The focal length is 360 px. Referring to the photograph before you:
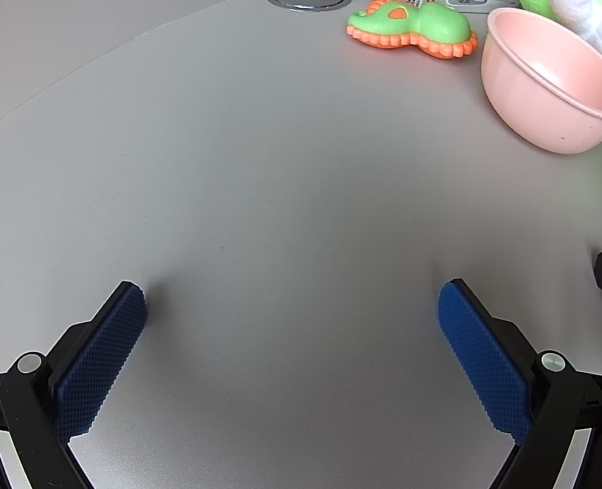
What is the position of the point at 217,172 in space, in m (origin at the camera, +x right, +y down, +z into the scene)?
(-0.034, -0.029, 0.141)

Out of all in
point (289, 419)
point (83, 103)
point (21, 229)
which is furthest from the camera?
point (83, 103)

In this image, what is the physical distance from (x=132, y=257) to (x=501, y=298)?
13.7cm

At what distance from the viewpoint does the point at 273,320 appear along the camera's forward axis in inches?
4.51

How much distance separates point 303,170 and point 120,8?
166 mm

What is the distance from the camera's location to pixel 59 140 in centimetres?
15.0

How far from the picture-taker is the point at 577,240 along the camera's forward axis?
0.128 metres

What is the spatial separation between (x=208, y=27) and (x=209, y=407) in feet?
0.706

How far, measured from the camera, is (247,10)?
205 millimetres

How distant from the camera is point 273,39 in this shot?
0.188m

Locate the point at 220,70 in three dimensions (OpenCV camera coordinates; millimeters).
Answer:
(-43, -92, 173)

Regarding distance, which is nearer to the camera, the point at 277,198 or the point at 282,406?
the point at 282,406

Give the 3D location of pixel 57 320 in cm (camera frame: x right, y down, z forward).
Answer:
(-9.0, 3.2, 10.9)

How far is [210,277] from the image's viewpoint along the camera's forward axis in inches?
4.76

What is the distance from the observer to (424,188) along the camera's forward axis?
0.139m

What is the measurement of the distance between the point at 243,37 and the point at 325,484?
224 mm

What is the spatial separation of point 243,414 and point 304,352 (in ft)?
0.090

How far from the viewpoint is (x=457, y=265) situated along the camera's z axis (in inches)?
4.86

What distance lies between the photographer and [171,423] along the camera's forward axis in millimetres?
97

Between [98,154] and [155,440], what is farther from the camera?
[98,154]

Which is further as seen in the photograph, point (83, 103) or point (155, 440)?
point (83, 103)

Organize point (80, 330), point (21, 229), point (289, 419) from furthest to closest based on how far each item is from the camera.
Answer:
1. point (21, 229)
2. point (289, 419)
3. point (80, 330)

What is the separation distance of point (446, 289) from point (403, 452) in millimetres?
54
